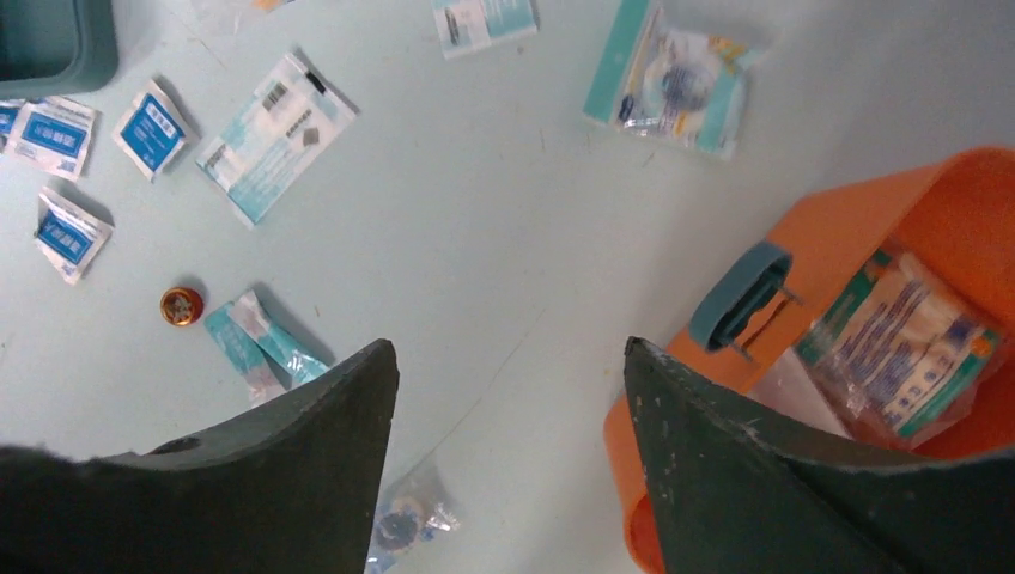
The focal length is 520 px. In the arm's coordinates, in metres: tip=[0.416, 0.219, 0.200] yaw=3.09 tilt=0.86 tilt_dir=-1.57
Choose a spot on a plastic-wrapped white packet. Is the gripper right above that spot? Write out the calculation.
Plastic-wrapped white packet: at (72, 236)
Going straight down, the gripper lands at: (528, 309)
Offset right in the picture ≈ -0.304 m
Offset up in the picture ≈ 0.046 m
Picture right, in the arm's axes = (cos(yaw), sin(yaw)) = (cos(3.09), sin(3.09)) = (-0.999, 0.052)
Picture up, in the arm's axes = (-sin(yaw), cos(yaw)) = (-0.052, -0.999)
Move = offset right · picture right + offset up · picture up = -0.304 · (-0.999, 0.052) + 0.046 · (-0.052, -0.999) = (0.301, -0.062) m
Goal = tip + move = (0.416, 0.219) + (0.301, -0.062) = (0.717, 0.157) m
Distance to move = √(0.301² + (-0.062)²) = 0.307 m
Lined up (within 0.02 m)? 0.307 ≥ 0.02, so no
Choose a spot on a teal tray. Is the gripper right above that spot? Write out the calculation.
Teal tray: at (58, 32)
Going straight down, the gripper lands at: (528, 309)
Offset right in the picture ≈ -0.306 m
Offset up in the picture ≈ 0.178 m
Picture right, in the arm's axes = (cos(yaw), sin(yaw)) = (cos(3.09), sin(3.09)) = (-0.999, 0.052)
Picture up, in the arm's axes = (-sin(yaw), cos(yaw)) = (-0.052, -0.999)
Move = offset right · picture right + offset up · picture up = -0.306 · (-0.999, 0.052) + 0.178 · (-0.052, -0.999) = (0.296, -0.194) m
Goal = tip + move = (0.416, 0.219) + (0.296, -0.194) = (0.712, 0.025) m
Distance to move = √(0.296² + (-0.194)²) = 0.354 m
Lined up (within 0.02 m)? 0.354 ≥ 0.02, so no
